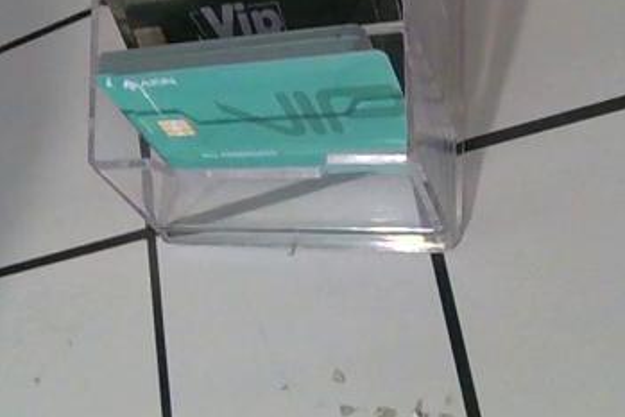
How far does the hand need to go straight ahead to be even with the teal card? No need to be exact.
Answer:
roughly 11 cm
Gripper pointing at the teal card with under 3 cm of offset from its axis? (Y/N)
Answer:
Y
